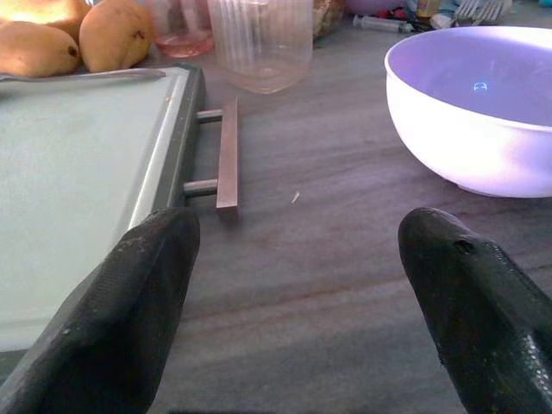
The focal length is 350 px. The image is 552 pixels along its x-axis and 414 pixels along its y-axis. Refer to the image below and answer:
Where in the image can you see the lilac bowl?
[482, 111]

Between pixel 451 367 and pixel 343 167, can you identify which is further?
pixel 343 167

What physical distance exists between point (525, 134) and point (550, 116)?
4.03 inches

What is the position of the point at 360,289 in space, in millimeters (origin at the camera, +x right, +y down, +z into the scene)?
(34, 35, 142)

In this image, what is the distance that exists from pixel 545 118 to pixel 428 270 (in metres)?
0.187

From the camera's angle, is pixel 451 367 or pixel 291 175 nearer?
pixel 451 367

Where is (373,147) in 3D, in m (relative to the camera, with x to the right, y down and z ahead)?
(0.061, -0.036, 0.223)

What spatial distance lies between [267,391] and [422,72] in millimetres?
197

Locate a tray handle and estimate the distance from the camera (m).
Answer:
[228, 156], 0.205 m

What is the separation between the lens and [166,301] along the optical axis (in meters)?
0.074

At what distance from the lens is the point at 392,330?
0.127 metres

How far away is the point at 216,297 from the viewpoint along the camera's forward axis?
14.3cm

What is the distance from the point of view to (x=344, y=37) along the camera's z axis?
40.5cm

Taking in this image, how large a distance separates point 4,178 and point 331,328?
19.1 centimetres

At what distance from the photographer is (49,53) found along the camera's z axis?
316mm

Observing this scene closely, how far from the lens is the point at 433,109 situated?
0.496 ft

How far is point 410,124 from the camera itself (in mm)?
169

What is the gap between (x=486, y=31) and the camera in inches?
8.63

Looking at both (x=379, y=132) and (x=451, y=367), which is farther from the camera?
(x=379, y=132)
